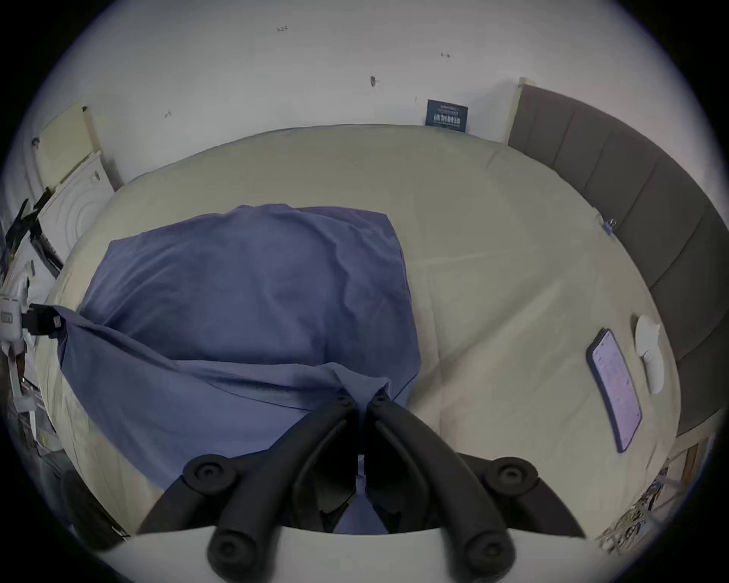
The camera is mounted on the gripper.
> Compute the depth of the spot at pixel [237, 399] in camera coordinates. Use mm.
It's roughly 140 millimeters from the lens.
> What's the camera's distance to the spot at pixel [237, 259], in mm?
It's 207 millimeters away.
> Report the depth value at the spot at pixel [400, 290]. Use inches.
Roughly 7.3 inches from the viewpoint.
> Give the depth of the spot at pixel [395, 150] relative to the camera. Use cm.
About 43.6 centimeters.
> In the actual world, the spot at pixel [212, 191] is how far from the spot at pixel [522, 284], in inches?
The distance is about 21.8 inches.
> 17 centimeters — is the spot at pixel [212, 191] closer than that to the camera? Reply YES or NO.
NO.
